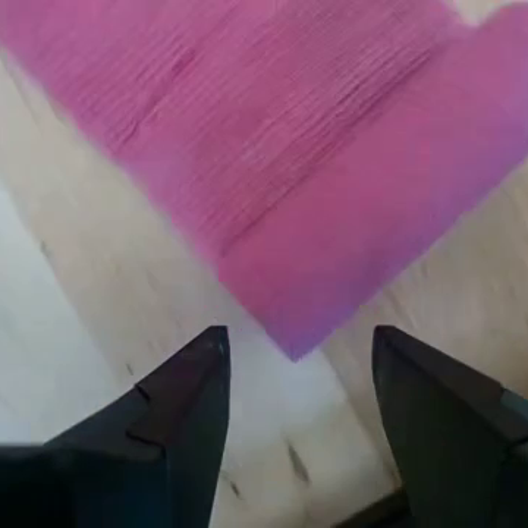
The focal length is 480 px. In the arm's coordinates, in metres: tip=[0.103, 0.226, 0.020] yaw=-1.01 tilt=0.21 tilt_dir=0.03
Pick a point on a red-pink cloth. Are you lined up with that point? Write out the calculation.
Red-pink cloth: pixel (316, 123)
Spot straight below the gripper: (290, 310)
Gap right in the image ≈ 0.006 m
Gap up in the image ≈ 0.052 m
Image right, in the arm's axes = (cos(yaw), sin(yaw)) = (cos(-1.01), sin(-1.01)) = (0.532, -0.847)
Image up, in the arm's axes = (-sin(yaw), cos(yaw)) = (0.847, 0.532)
Move = gap right × image right + gap up × image up = 0.006 × (0.532, -0.847) + 0.052 × (0.847, 0.532) = (0.047, 0.023) m
Target = tip + move = (0.103, 0.226) + (0.047, 0.023) = (0.150, 0.249) m
Length of the move = √(0.047² + 0.023²) = 0.052 m
Lined up (within 0.02 m)? 0.052 ≥ 0.02, so no
